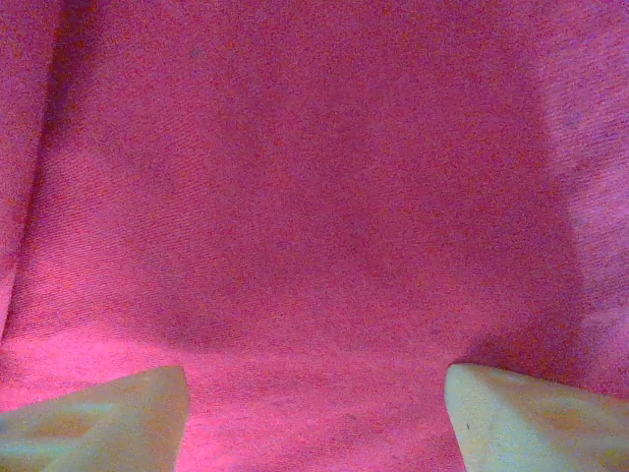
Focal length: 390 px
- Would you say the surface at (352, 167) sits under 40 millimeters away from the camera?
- no
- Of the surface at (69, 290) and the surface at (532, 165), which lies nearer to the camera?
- Should be the surface at (532, 165).
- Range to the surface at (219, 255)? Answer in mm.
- Estimated at 86 millimeters.
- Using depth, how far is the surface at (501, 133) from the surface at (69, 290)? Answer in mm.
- It comes to 102 millimeters.
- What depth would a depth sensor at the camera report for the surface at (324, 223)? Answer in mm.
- Estimated at 78 millimeters.
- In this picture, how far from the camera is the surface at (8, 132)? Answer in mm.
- Roughly 74 millimeters from the viewpoint.
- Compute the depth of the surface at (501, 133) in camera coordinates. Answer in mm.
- 65 millimeters.
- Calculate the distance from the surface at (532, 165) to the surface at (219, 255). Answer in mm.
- Roughly 64 millimeters in a straight line.
